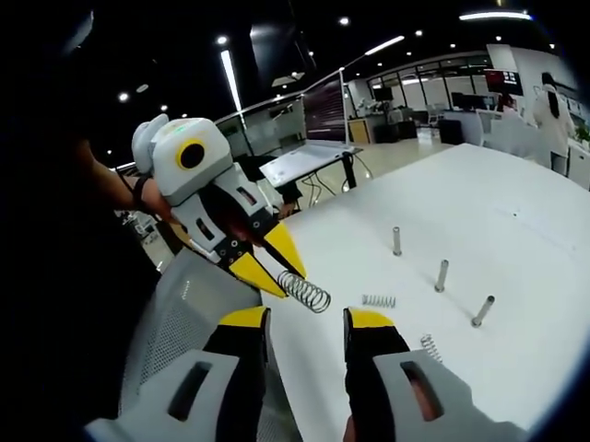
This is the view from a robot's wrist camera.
Identify whichever of the spring at pixel (304, 291) and the spot at (332, 232) lies farther from the camera. Use a full sentence. Answer: Given the spring at pixel (304, 291) and the spot at (332, 232), the farther one from the lens is the spot at (332, 232).
depth of the spot at (305, 371)
Use millimetres. Use a full sentence. Answer: The image puts the spot at (305, 371) at a depth of 203 millimetres.
Distance from camera: which is greater, the spot at (467, 191) or the spot at (193, 182)? Use a full sentence. Answer: Measured from the camera, the farther of the spot at (467, 191) and the spot at (193, 182) is the spot at (467, 191).
How much distance separates the camera from the spot at (418, 132) (millimetres)? Use a full sentence. Answer: The spot at (418, 132) appears at a camera distance of 4015 millimetres.
How far does the camera sit from the spot at (350, 119) (millimetres)? Use a full sentence. Answer: The spot at (350, 119) has a depth from the camera of 4650 millimetres.
How far is the spot at (354, 302) from me, looking through this camera (millimetres)? Use a full sentence. Answer: The camera sees the spot at (354, 302) at a depth of 277 millimetres.
